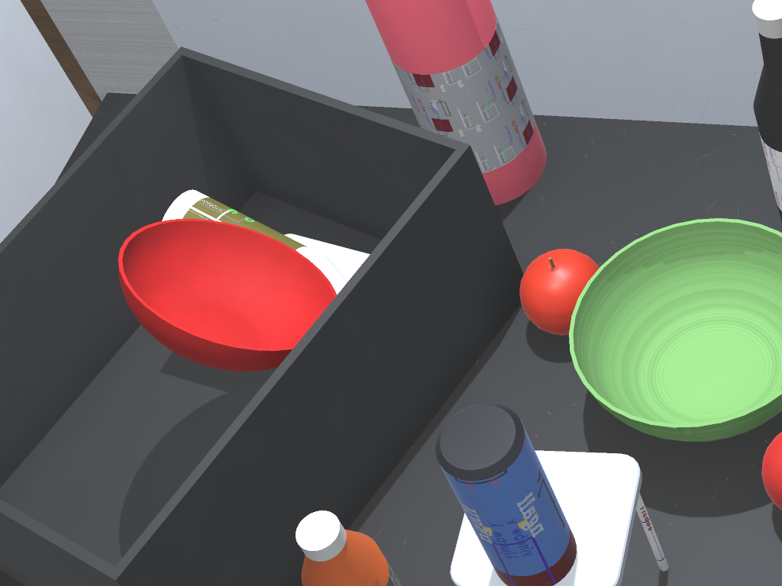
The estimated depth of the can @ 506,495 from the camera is 1.1 m.
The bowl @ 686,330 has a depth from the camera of 1.4 m.
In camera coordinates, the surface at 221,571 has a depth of 1.3 m.
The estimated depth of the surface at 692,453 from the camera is 1.4 m.
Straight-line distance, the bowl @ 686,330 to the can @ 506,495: 0.4 m.
